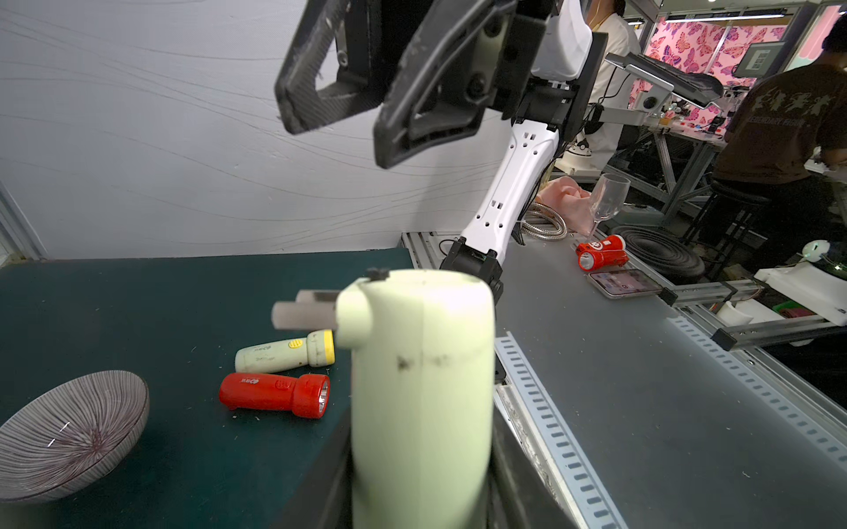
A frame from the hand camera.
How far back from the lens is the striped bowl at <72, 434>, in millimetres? 303 mm.
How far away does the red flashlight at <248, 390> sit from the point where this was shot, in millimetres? 346 mm.
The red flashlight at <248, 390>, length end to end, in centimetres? 12.6 cm.
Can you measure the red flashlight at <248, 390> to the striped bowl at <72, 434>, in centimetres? 16.4 cm.
